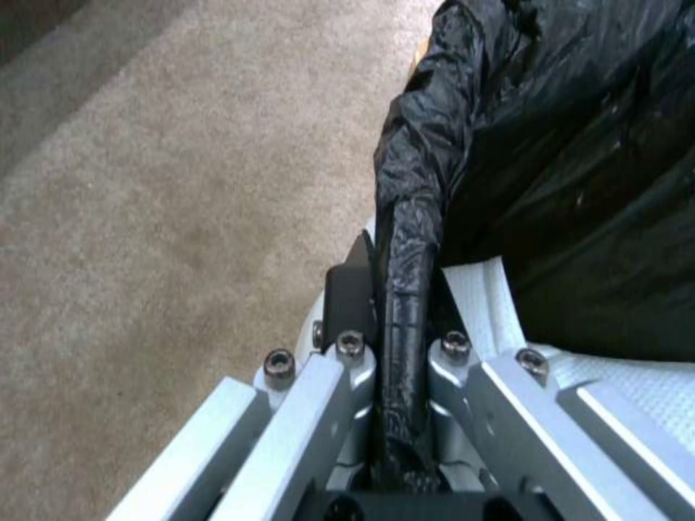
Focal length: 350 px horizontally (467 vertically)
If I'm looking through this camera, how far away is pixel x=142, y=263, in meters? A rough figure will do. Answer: 0.41 m
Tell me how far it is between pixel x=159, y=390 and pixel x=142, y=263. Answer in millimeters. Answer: 118 mm
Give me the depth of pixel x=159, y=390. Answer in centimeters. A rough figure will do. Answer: 37 cm
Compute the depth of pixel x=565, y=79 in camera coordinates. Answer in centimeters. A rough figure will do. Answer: 15 cm
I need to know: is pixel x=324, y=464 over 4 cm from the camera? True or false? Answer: true
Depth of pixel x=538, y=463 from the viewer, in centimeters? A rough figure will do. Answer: 7 cm
